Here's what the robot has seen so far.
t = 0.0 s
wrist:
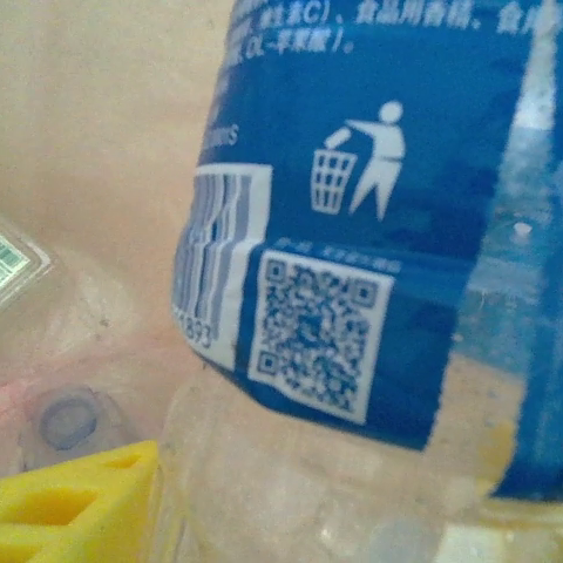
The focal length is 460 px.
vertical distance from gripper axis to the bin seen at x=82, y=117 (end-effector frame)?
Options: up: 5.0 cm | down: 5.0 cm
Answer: up: 5.0 cm
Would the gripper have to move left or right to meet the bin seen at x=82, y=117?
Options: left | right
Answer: left
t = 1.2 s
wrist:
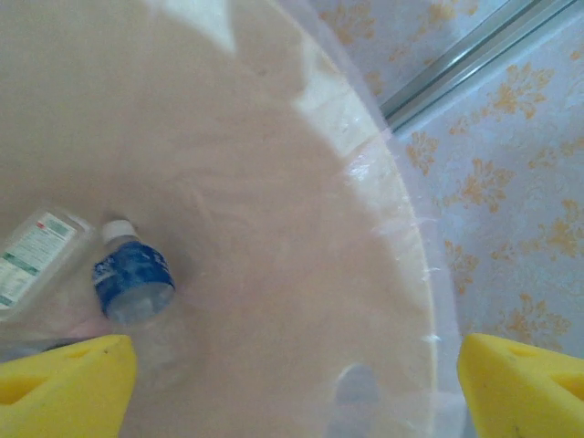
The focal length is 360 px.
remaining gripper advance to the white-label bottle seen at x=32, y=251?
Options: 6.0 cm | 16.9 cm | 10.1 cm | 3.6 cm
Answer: 16.9 cm
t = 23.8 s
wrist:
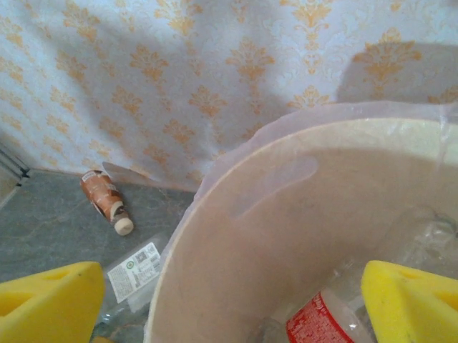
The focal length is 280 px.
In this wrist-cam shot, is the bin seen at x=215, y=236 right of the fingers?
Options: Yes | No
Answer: No
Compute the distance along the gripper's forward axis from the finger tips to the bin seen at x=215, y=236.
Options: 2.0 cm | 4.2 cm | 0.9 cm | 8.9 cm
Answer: 8.9 cm
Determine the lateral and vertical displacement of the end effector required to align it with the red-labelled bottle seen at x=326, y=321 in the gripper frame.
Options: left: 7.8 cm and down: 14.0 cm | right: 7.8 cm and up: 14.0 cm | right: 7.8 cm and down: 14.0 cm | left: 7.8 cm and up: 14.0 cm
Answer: right: 7.8 cm and down: 14.0 cm
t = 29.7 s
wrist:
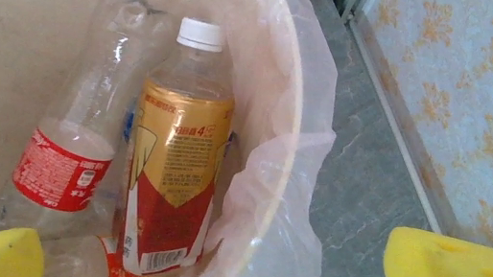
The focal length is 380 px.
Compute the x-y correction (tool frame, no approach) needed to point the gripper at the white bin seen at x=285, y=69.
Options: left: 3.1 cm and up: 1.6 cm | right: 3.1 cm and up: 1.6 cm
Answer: right: 3.1 cm and up: 1.6 cm
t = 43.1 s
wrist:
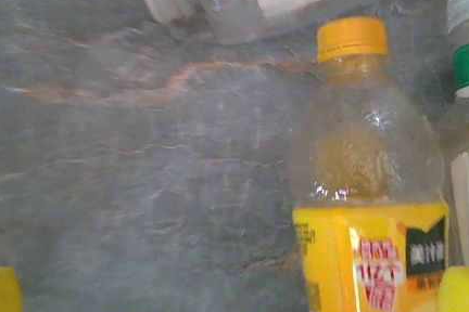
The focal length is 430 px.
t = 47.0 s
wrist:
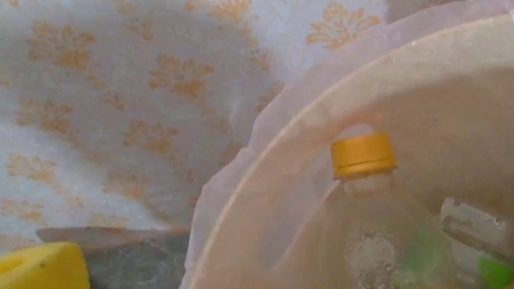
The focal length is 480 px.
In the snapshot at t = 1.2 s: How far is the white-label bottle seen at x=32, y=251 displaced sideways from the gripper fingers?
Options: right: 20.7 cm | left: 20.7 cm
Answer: left: 20.7 cm
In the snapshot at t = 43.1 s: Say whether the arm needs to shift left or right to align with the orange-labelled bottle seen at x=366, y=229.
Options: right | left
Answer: right
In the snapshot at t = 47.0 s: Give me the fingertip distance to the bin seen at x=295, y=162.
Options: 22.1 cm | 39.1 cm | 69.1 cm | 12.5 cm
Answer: 12.5 cm
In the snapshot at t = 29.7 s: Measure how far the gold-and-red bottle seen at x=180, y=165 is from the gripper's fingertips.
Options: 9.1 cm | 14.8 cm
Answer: 14.8 cm
